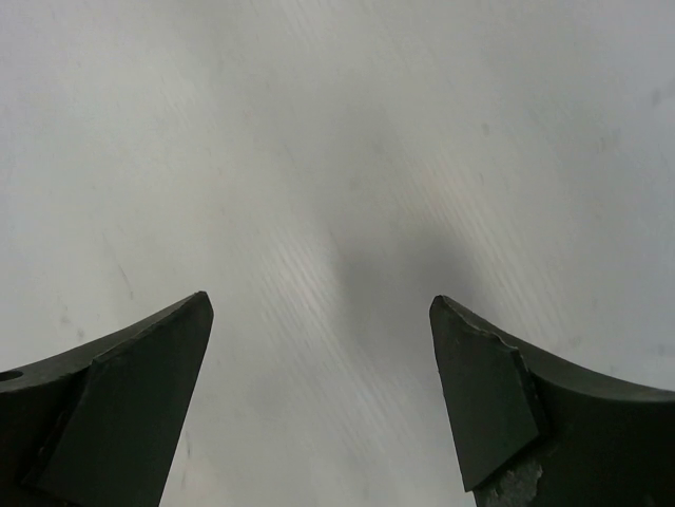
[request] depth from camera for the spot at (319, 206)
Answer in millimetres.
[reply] 235 mm
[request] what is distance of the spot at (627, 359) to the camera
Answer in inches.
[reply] 8.0 in
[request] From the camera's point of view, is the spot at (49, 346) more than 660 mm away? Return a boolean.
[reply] False
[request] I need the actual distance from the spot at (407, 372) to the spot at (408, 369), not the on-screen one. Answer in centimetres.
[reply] 0.2 cm
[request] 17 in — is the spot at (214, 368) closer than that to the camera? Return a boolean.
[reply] True
